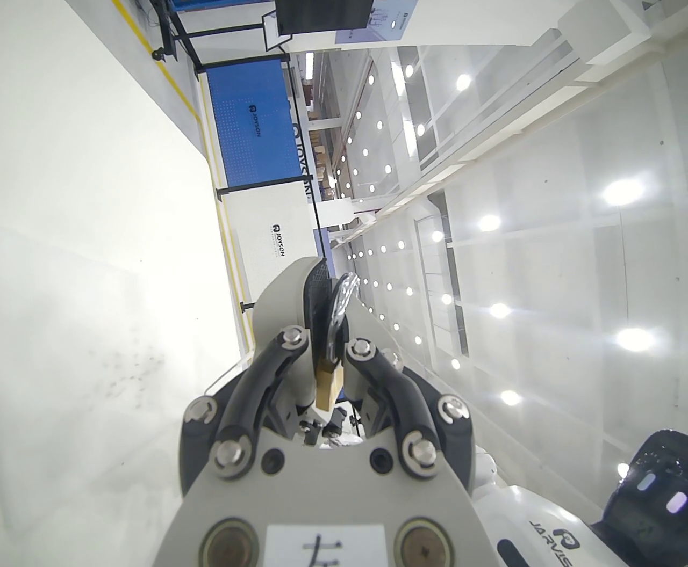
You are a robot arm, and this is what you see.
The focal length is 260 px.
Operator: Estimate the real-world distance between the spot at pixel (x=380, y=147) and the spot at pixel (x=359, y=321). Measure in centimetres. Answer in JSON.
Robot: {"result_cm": 742.7}
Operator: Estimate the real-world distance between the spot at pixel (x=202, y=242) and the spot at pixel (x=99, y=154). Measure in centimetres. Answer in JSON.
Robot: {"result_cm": 27.4}
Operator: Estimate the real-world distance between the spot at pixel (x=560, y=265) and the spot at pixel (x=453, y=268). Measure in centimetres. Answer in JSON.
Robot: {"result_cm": 217.4}
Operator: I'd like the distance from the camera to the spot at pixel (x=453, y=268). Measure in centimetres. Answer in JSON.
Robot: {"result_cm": 532.3}
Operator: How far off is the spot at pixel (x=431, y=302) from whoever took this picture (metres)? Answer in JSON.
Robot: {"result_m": 6.287}
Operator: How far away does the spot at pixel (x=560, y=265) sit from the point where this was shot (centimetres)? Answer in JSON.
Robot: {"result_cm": 319.7}
